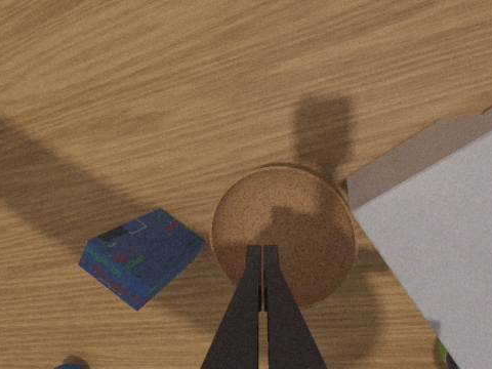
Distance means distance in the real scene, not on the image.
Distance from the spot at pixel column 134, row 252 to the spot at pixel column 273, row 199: 4 inches
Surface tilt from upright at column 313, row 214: 90°
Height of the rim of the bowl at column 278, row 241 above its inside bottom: 1 inch
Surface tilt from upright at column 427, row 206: 90°
